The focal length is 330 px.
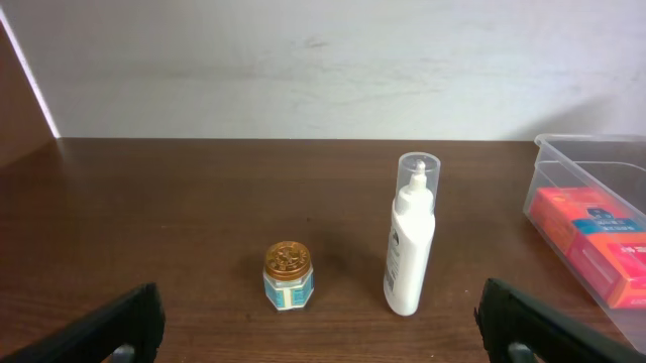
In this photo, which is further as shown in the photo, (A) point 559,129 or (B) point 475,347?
(A) point 559,129

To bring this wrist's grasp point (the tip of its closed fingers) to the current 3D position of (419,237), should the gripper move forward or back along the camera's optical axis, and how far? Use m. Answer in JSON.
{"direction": "forward", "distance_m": 0.142}

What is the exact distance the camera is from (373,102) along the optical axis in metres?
0.595

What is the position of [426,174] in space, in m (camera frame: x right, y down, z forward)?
(0.073, -0.005, 0.234)

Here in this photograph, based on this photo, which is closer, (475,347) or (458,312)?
(475,347)

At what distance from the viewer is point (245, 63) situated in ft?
1.868

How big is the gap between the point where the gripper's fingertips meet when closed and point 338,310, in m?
0.214

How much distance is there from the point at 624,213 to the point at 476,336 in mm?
155

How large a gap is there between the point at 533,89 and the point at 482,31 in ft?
0.469

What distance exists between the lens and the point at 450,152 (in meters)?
0.578

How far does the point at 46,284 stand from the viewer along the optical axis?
32.2 cm

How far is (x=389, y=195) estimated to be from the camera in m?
0.460

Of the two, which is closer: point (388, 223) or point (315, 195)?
point (388, 223)

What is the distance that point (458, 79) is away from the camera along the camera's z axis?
22.34 inches

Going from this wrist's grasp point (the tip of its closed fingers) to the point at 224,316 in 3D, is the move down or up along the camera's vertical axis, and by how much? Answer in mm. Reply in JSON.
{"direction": "down", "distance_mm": 84}

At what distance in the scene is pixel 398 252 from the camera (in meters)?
0.253

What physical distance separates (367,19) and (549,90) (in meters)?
0.343

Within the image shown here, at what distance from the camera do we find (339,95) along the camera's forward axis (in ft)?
1.939

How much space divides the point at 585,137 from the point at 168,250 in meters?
0.490

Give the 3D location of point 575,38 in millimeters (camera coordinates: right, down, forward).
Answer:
(408, -233, 526)

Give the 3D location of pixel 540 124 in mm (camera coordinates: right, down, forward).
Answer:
(401, -107, 602)

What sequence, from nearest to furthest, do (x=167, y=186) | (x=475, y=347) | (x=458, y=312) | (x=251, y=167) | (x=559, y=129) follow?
(x=475, y=347) < (x=458, y=312) < (x=167, y=186) < (x=251, y=167) < (x=559, y=129)

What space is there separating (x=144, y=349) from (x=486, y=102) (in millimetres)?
632

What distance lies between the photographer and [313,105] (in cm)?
60.3

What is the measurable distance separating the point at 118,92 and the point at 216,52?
0.689 feet

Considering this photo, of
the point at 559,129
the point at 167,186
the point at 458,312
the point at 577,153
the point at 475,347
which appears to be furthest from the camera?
the point at 559,129

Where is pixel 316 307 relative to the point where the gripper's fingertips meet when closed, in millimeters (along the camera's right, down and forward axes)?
(-6, 79, 201)
